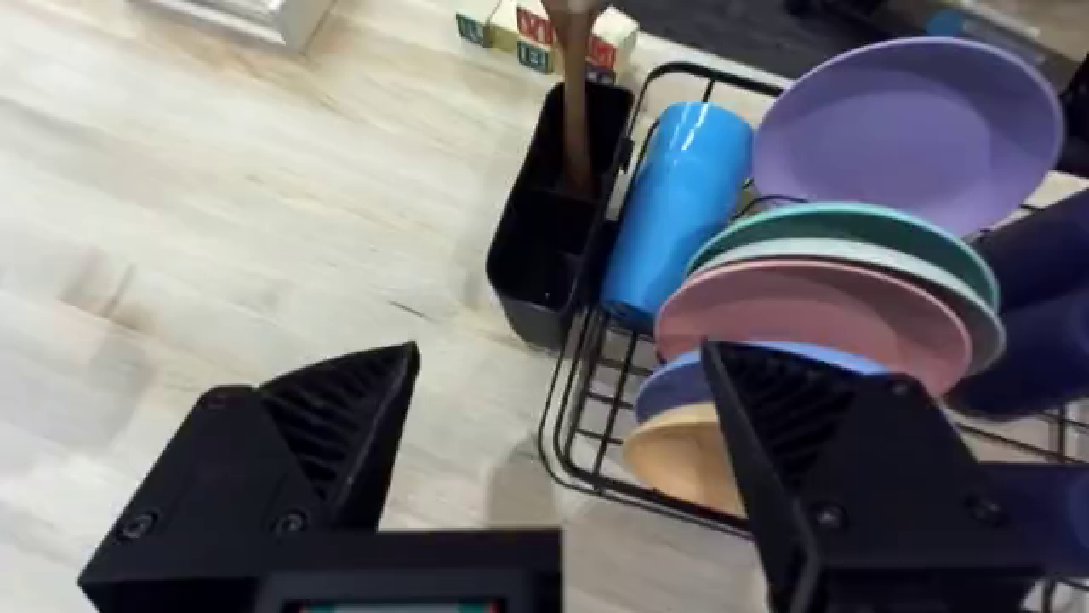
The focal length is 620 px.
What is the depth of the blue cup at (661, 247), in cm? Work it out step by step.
Real size ≈ 15.9 cm
Opposite edges: (630, 324), (720, 107)
Size in the image = √((720 - 630)² + (324 - 107)²) = 235 px
Distance from the camera = focal length · real size / size in the image = 620 · 15.9 / 235 = 41.9 cm
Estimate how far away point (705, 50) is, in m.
1.628
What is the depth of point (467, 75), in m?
0.545
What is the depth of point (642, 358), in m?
0.464
